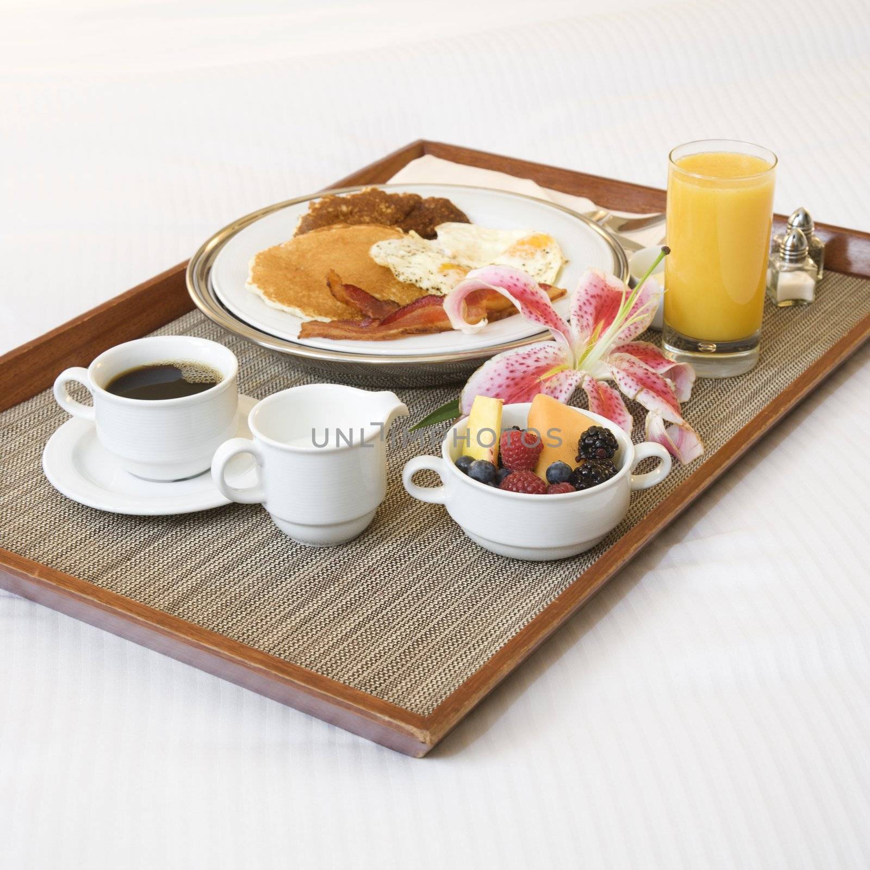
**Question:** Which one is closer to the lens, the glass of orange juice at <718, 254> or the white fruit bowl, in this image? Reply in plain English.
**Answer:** Going with the white fruit bowl.

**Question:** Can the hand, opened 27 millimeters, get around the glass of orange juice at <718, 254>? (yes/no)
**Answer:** no

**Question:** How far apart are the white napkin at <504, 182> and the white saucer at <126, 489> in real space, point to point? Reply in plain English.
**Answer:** Roughly 515 millimeters in a straight line.

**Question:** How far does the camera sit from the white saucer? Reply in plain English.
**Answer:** I'd say 993 millimeters.

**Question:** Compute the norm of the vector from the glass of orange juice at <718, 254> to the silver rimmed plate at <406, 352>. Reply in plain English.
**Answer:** roughly 209 millimeters

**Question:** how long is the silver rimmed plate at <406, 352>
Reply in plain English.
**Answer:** 280 millimeters.

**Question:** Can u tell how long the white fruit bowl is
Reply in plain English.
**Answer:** Looks like 136 millimeters.

